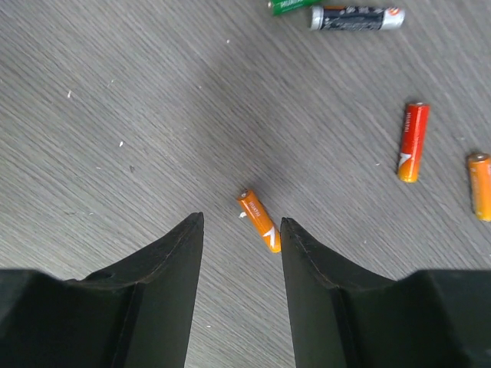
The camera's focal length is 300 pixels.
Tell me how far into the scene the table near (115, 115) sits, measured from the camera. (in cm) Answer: roughly 15.7 centimetres
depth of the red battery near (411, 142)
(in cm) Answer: roughly 15.9 centimetres
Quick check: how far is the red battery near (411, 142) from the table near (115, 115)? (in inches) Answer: roughly 6.2 inches
